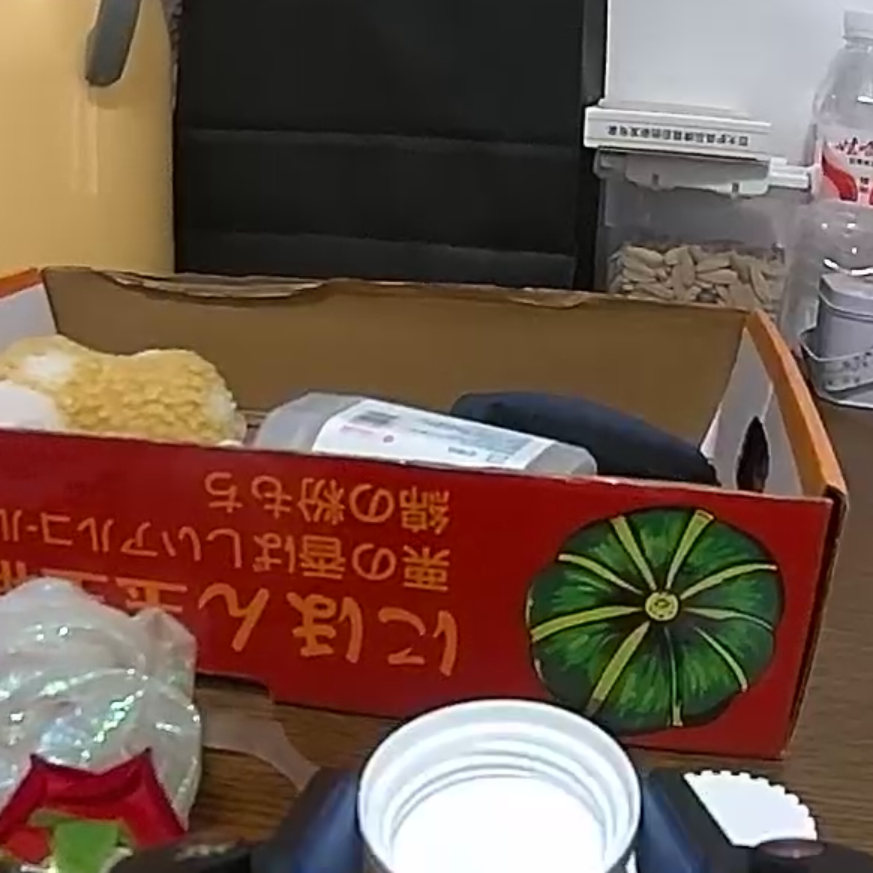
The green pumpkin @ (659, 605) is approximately 2.3 inches in width.
